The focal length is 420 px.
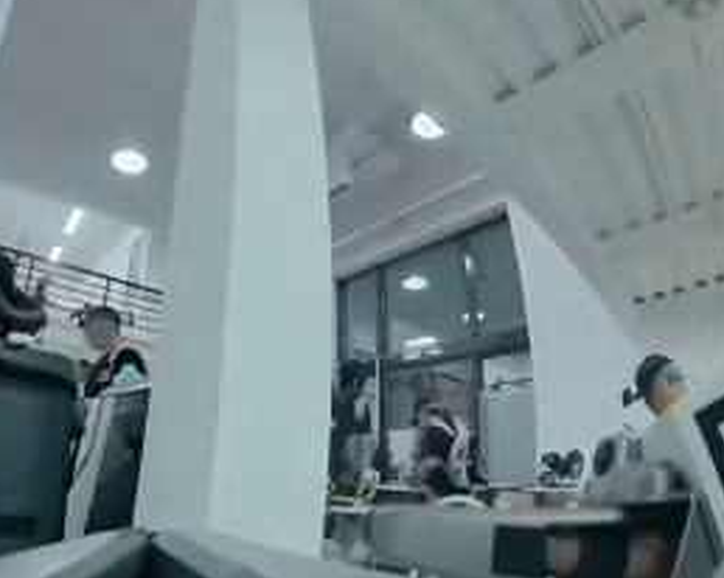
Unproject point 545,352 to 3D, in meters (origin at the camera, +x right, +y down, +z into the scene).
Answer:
(2.330, 0.734, 5.692)

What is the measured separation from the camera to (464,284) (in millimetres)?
6780

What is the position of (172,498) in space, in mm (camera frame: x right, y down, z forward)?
(-242, 298, 509)

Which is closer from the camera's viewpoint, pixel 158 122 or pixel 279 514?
pixel 279 514

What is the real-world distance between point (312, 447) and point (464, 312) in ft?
20.543

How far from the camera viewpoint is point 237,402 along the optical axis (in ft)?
1.719

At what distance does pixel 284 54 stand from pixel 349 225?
638.4cm

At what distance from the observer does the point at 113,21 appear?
3608 millimetres

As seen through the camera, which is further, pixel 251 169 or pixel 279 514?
pixel 251 169

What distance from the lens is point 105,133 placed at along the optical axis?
15.313 ft

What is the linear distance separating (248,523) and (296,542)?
9.2 centimetres

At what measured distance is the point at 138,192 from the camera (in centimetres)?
567.5

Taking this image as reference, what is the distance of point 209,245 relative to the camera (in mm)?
644

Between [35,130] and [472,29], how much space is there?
5.215 m

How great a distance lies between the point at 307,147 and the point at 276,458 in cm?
55.9

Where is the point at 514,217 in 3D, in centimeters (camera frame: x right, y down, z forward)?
(215.0, -98.2, 640.8)

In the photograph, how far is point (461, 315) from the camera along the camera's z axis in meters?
6.676

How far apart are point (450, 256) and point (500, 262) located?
81.5 centimetres

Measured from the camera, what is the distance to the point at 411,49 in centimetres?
164.2

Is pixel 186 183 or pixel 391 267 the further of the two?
pixel 391 267

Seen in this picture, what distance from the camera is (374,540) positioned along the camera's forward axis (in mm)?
169

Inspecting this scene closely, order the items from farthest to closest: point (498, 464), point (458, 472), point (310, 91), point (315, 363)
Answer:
point (498, 464) → point (458, 472) → point (310, 91) → point (315, 363)

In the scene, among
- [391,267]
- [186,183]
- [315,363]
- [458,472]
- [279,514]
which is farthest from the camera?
[391,267]
